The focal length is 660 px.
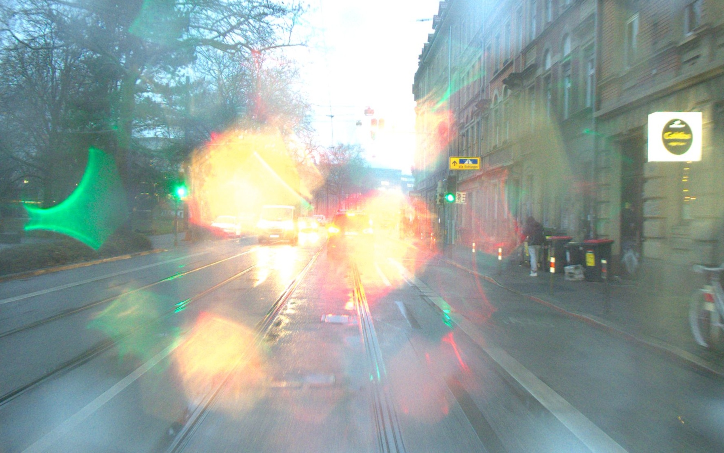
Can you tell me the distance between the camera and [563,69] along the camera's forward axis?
21578 mm

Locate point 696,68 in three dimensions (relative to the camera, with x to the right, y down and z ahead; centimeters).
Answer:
(681, -307, 1335)

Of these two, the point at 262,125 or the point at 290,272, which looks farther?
the point at 262,125

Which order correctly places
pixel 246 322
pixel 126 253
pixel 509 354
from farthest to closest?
pixel 126 253, pixel 246 322, pixel 509 354

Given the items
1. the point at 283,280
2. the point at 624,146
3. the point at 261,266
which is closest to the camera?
the point at 283,280

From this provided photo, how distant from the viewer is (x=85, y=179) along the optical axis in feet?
163

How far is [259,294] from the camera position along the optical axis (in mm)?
12642

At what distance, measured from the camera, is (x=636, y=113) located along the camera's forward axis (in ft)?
52.1

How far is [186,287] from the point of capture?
1392 centimetres

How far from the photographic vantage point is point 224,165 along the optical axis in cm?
4606

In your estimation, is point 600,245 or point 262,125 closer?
point 600,245

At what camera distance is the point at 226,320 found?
31.4 feet

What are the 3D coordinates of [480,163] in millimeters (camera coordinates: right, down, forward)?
(5176, -2614, 28624)

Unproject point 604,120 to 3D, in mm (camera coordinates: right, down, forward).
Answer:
(6448, -2690, 17458)

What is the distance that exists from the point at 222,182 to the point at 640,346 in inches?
2569

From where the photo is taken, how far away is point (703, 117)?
12805mm

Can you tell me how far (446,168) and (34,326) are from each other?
21841 mm

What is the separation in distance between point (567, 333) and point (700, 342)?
1.85 m

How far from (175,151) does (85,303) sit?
38.3m

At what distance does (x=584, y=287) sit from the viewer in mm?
15845

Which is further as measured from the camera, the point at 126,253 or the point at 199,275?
the point at 126,253

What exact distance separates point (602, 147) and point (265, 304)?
10.9 metres

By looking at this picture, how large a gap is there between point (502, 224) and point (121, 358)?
23427mm
